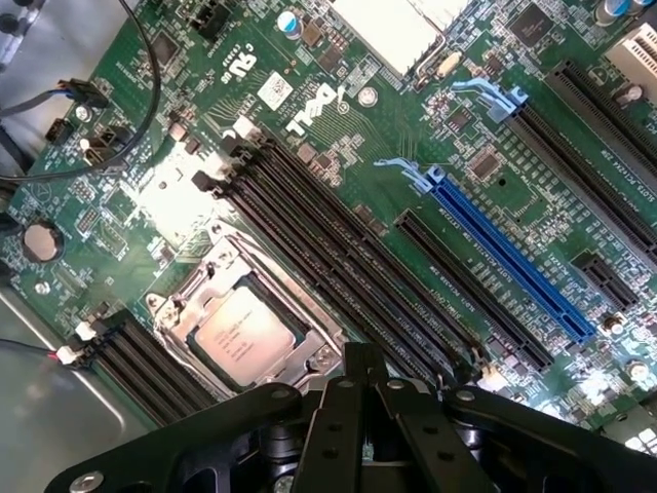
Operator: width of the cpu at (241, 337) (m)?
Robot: 0.039
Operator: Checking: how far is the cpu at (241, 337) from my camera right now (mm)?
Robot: 200
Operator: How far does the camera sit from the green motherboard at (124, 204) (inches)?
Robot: 8.1
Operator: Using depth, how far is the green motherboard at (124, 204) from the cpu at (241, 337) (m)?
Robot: 0.091
